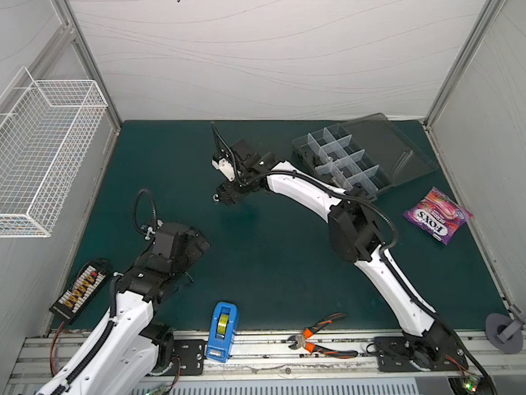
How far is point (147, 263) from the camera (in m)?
0.641
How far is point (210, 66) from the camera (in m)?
1.083
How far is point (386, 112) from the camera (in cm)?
127.2
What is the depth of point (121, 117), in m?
1.259
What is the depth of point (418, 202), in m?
0.996
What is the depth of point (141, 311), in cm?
54.0
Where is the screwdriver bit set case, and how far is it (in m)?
(92, 273), 0.865 m
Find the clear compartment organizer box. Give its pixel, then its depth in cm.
(371, 154), 109.9 cm
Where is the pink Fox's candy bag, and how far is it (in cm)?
(439, 216), 96.6 cm
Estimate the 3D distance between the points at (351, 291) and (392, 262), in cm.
22.3
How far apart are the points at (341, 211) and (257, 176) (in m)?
0.210
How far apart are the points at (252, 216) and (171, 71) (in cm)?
55.7
